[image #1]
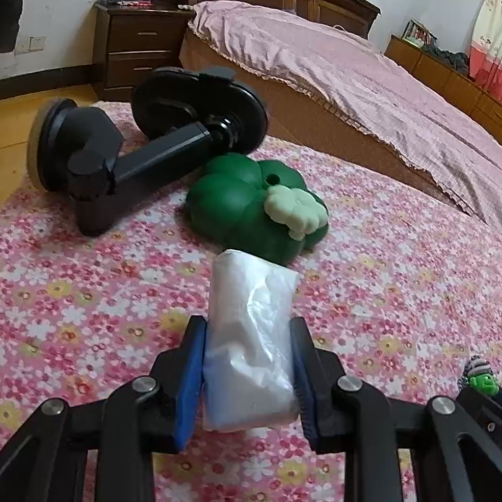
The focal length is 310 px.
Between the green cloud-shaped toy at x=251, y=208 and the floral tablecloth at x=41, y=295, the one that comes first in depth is the floral tablecloth.
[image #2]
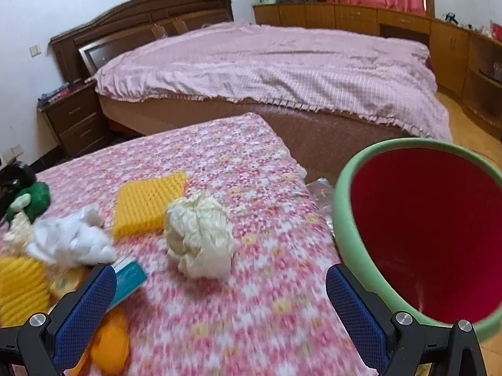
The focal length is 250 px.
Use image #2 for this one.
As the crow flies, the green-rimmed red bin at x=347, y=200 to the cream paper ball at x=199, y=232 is 12.6 cm.
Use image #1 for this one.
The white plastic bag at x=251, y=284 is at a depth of 11.3 cm.
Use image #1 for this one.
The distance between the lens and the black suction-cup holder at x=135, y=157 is 16.1 cm.
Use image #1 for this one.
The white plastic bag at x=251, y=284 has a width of 2.8 cm.
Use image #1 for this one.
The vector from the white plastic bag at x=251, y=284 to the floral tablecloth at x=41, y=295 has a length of 10.4 cm.
